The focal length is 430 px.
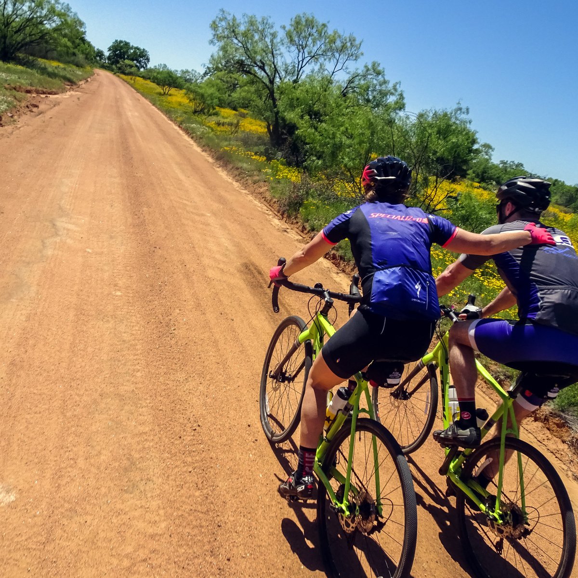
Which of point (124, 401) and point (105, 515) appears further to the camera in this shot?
point (124, 401)

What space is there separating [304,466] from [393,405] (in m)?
1.51

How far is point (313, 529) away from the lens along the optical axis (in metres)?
2.91

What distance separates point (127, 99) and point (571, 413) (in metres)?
39.0

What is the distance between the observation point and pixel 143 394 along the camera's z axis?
3.78m

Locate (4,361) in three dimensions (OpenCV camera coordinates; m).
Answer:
(-2.50, 0.64, 3.79)

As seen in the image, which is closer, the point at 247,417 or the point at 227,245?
the point at 247,417

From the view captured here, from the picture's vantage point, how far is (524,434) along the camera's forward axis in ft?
14.1

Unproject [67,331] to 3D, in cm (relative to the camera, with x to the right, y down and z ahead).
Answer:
(-226, 43, 440)

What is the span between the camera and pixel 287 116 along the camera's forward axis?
20.3 m

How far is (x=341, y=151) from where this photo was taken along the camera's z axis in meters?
13.5

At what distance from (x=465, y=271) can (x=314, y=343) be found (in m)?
1.28

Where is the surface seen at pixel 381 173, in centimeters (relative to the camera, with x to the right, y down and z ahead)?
(60, -76, 282)

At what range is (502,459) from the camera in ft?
8.63

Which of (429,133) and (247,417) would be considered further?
(429,133)

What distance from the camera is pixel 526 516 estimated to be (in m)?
2.54

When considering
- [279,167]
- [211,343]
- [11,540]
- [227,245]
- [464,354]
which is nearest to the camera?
[11,540]

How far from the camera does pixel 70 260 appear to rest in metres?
5.88

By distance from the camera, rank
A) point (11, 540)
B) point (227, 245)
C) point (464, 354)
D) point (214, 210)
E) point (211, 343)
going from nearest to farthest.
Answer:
point (11, 540) < point (464, 354) < point (211, 343) < point (227, 245) < point (214, 210)

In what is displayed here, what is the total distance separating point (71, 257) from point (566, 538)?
19.8 ft

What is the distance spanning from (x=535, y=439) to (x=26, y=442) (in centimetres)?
447

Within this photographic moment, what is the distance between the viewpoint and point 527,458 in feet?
8.51

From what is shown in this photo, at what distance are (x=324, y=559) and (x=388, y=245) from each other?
6.45 ft
